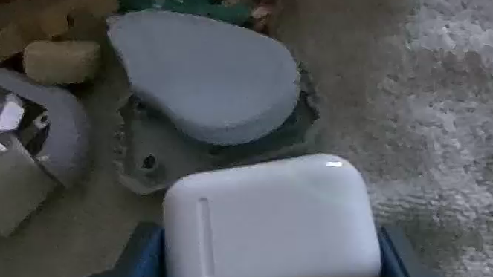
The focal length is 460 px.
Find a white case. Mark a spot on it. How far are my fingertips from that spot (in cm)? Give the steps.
Where the fingertips would meet: pixel (267, 242), depth ≈ 12.9 cm
White case: pixel (277, 240), depth ≈ 10.5 cm
Ahead = object depth − fingertip depth = 10.5 − 12.9 = -2.4 cm
Right of the fingertips ≈ 0.2 cm
Down from the fingertips ≈ -0.7 cm
Total distance = √(ahead² + right² + down²) = √((-2.4)² + 0.2² + (-0.7)²) = 2.5 cm
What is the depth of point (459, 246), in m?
0.12
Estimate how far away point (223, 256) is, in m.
0.10
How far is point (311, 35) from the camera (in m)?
0.16
